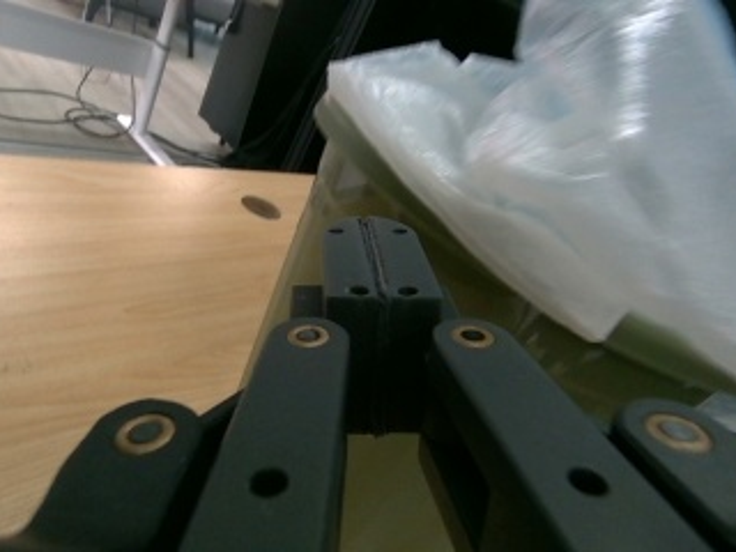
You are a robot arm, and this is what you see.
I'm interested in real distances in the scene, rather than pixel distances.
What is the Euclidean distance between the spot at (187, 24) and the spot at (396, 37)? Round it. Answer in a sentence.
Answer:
They're about 9 ft apart.
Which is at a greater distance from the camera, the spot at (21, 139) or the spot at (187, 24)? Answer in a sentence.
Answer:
The spot at (187, 24) is deeper.
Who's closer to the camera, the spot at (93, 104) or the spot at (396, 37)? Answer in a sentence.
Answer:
The closer one is the spot at (396, 37).
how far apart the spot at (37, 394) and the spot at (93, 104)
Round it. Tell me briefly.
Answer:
7 ft or so.
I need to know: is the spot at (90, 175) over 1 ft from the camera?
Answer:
Yes.
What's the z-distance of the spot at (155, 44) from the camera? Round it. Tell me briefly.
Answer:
6 ft, roughly.
